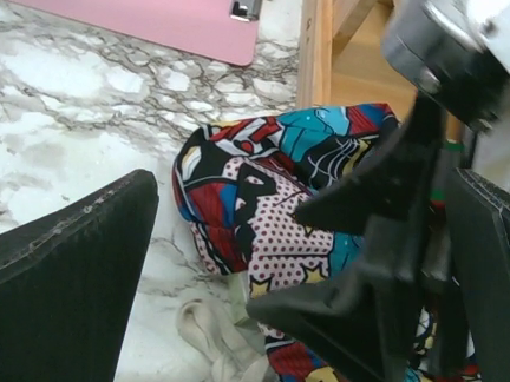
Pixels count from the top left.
For the fingers to line up with the white drawstring, the hand should shift 55 mm left.
Measured along the approach axis, the fingertips are short of the white drawstring by 14 mm.
